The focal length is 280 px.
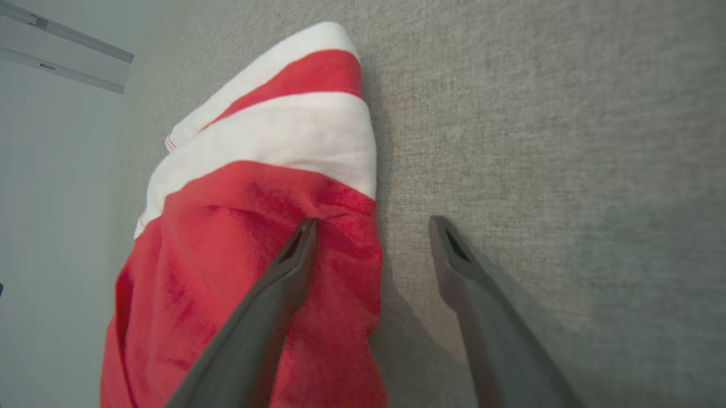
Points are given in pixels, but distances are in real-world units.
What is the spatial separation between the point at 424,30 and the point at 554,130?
0.191 feet

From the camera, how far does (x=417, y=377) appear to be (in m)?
0.10

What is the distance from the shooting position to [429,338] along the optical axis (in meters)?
0.09

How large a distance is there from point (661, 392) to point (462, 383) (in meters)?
0.05

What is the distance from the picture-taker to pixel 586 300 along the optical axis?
0.07 metres

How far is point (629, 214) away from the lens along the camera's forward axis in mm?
66

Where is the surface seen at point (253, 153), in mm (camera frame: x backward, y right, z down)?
(-97, -38, -17)

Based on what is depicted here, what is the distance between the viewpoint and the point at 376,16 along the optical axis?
4.51 inches

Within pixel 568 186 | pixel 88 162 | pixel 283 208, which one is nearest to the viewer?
pixel 568 186

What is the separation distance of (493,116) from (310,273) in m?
0.07

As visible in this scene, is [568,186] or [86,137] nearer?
[568,186]

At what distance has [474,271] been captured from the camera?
3.05 inches

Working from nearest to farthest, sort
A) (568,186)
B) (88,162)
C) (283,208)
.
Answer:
1. (568,186)
2. (283,208)
3. (88,162)

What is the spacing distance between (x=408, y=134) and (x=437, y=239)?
1.56 inches

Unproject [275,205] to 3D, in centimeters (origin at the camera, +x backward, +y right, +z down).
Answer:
(-9.9, -3.0, 0.1)

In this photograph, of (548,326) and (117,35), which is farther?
(117,35)

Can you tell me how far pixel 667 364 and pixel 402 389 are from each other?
0.07 meters

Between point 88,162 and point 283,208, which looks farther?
point 88,162

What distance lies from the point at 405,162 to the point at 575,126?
0.05m

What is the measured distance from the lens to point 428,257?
0.10 m

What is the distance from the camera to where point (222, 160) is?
0.343 ft

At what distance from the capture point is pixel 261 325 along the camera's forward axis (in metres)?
0.06

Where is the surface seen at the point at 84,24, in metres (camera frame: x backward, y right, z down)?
(-0.707, -0.753, -0.486)
